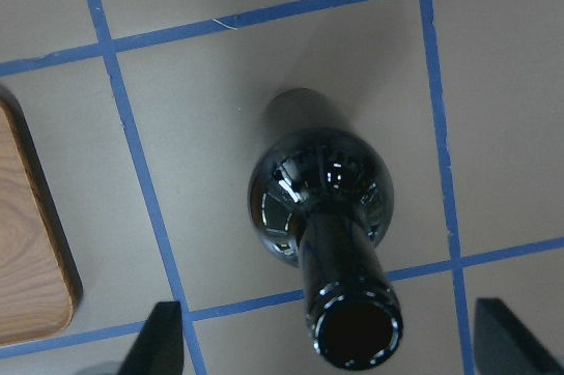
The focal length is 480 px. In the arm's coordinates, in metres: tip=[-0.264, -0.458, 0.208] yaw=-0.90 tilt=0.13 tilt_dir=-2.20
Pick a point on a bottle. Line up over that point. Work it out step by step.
Bottle: at (320, 190)
Where the gripper would land: (325, 311)
Offset right in the image ≈ 0.005 m
Offset up in the image ≈ 0.022 m
Image right, in the arm's axes = (cos(yaw), sin(yaw)) = (cos(-0.90), sin(-0.90)) = (0.622, -0.783)
Image up, in the arm's axes = (-sin(yaw), cos(yaw)) = (0.783, 0.622)
Move = offset right × image right + offset up × image up = 0.005 × (0.622, -0.783) + 0.022 × (0.783, 0.622) = (0.020, 0.010) m
Target = tip + move = (-0.264, -0.458) + (0.020, 0.010) = (-0.244, -0.448) m
Distance to move = √(0.020² + 0.010²) = 0.022 m
Already lined up (within 0.02 m)? 0.022 ≥ 0.02, so no
